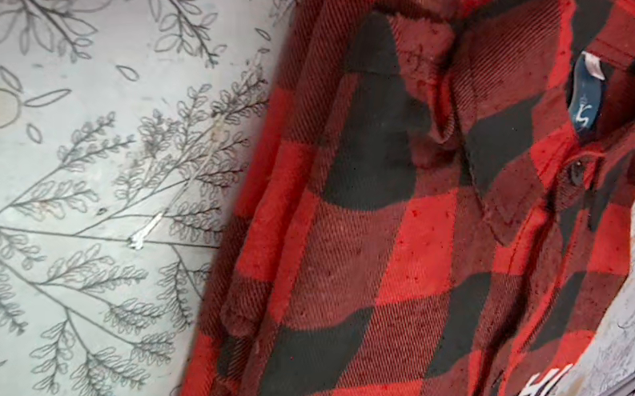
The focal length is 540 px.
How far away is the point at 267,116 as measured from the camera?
0.536 ft

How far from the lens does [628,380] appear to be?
673 millimetres

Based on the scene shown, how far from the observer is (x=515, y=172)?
188 millimetres

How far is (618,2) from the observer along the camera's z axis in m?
0.193

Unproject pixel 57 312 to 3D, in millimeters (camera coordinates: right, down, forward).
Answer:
(-67, 27, 156)

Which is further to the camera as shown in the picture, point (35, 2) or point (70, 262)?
point (70, 262)

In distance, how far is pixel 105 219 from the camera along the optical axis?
15.0cm

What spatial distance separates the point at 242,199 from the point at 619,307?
470 millimetres

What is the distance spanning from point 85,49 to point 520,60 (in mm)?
117

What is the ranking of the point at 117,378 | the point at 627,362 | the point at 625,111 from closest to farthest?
the point at 117,378, the point at 625,111, the point at 627,362

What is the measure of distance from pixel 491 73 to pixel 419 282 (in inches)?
2.76

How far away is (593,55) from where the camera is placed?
0.209 metres

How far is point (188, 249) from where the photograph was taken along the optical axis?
6.72 inches

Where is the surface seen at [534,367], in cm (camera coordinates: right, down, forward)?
(11.5, 8.2, 28.1)

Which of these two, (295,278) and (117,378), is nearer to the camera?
(295,278)

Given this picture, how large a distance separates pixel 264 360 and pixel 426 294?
6.1cm

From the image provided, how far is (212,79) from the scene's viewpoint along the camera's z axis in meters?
0.148
